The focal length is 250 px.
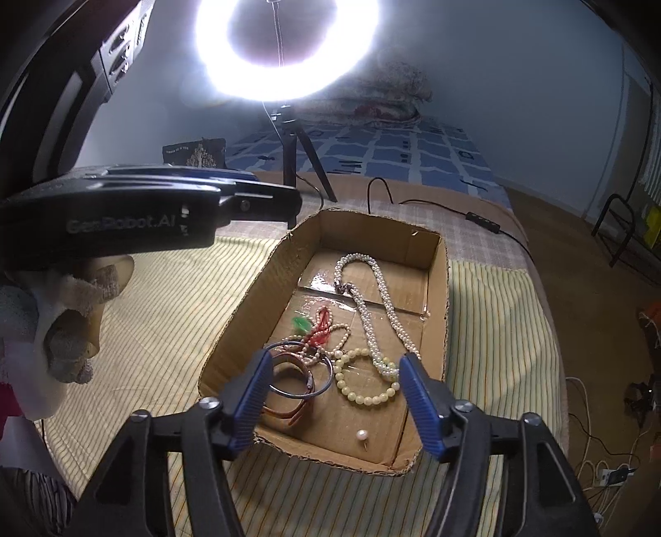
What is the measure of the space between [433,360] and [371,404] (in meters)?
0.067

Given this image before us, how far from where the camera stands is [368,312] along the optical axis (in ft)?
0.919

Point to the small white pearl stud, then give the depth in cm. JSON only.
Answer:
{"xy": [362, 435], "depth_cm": 19.0}

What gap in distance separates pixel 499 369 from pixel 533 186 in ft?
5.796

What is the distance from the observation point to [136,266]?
360mm

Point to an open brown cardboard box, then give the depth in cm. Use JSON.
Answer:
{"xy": [437, 289], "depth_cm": 25.6}

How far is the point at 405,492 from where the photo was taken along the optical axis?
0.516 ft

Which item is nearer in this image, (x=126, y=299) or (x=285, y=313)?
(x=285, y=313)

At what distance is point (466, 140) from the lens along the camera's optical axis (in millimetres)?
928

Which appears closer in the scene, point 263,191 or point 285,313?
point 263,191

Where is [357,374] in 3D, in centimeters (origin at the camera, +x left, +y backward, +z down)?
(-2.4, -23.2, 8.3)

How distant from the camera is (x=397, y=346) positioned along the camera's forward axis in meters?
0.252

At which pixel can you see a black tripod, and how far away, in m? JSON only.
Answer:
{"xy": [290, 153], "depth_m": 0.360}

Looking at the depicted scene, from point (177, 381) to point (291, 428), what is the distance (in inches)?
5.52

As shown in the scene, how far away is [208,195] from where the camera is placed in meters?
0.063

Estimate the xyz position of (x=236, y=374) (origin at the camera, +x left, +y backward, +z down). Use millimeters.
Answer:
(89, -212, 80)

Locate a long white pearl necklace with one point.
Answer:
(372, 306)

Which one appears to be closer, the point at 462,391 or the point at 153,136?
the point at 462,391

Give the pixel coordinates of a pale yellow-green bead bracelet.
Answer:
(363, 381)

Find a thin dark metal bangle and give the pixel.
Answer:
(297, 378)

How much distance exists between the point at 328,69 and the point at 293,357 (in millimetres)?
361

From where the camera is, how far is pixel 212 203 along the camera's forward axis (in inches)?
2.59

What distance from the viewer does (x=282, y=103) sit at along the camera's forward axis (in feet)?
1.035
